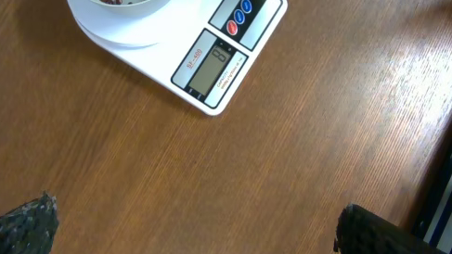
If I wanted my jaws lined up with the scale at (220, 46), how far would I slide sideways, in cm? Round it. The horizontal offset in the image from the tool tip to the scale at (220, 46) is 2 centimetres to the right.
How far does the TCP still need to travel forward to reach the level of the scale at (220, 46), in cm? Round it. The forward distance from the fingertips along the approach axis to the scale at (220, 46) is 24 centimetres.
